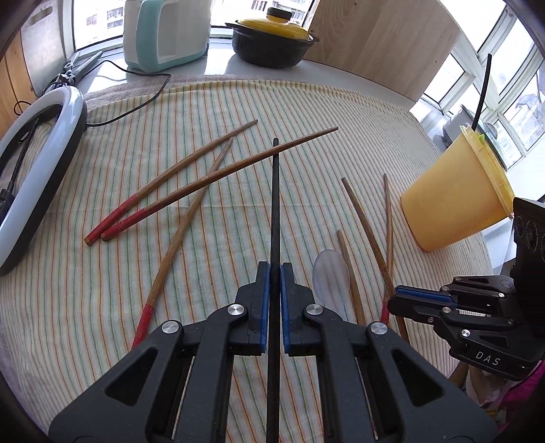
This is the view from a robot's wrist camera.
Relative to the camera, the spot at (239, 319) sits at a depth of 7 cm.
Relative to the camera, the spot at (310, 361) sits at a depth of 13 cm.
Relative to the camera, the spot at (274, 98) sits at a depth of 27 cm.
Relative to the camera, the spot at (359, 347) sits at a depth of 6 cm.
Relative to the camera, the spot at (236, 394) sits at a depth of 11 cm.
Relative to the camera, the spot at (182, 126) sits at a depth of 20 cm.
